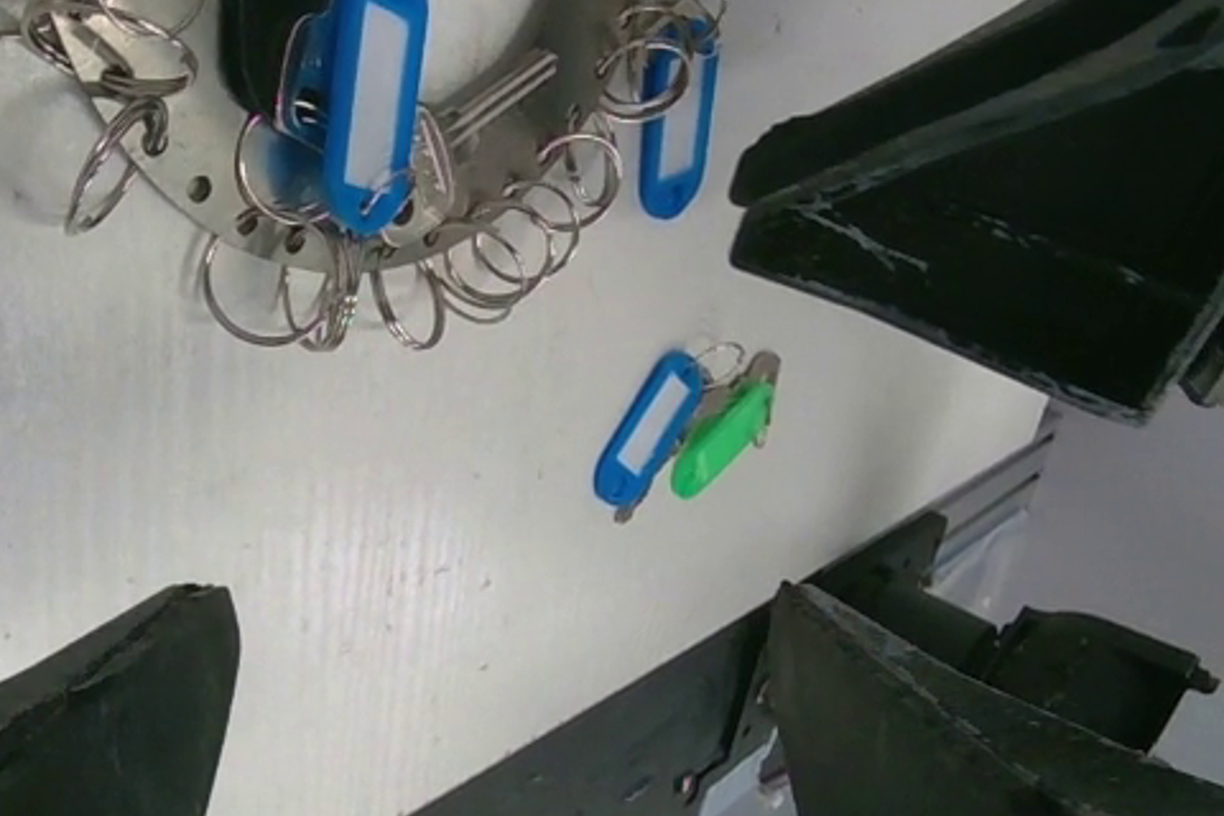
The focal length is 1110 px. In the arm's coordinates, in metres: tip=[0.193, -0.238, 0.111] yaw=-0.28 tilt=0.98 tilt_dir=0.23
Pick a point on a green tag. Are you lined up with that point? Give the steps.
Green tag: pixel (735, 427)
Going straight down, the gripper lands at: (109, 433)
Error right in the picture ≈ 0.215 m
Error up in the picture ≈ -0.069 m
Picture right, in the arm's axes = (cos(yaw), sin(yaw)) = (cos(-0.28), sin(-0.28)) = (0.961, -0.276)
Picture up, in the arm's axes = (-sin(yaw), cos(yaw)) = (0.276, 0.961)
Move = error right · picture right + error up · picture up = 0.215 · (0.961, -0.276) + (-0.069) · (0.276, 0.961) = (0.188, -0.126) m
Target = tip + move = (0.193, -0.238) + (0.188, -0.126) = (0.381, -0.364) m
Distance to move = √(0.188² + (-0.126)²) = 0.226 m
Lined up (within 0.02 m)? 0.226 ≥ 0.02, so no
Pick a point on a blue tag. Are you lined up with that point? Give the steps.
Blue tag: pixel (383, 6)
Going straight down, the gripper lands at: (109, 433)
Error right in the picture ≈ 0.055 m
Error up in the picture ≈ 0.069 m
Picture right, in the arm's axes = (cos(yaw), sin(yaw)) = (cos(-0.28), sin(-0.28)) = (0.961, -0.276)
Picture up, in the arm's axes = (-sin(yaw), cos(yaw)) = (0.276, 0.961)
Move = error right · picture right + error up · picture up = 0.055 · (0.961, -0.276) + 0.069 · (0.276, 0.961) = (0.072, 0.051) m
Target = tip + move = (0.193, -0.238) + (0.072, 0.051) = (0.265, -0.187) m
Distance to move = √(0.072² + 0.051²) = 0.088 m
Lined up (within 0.02 m)? 0.088 ≥ 0.02, so no
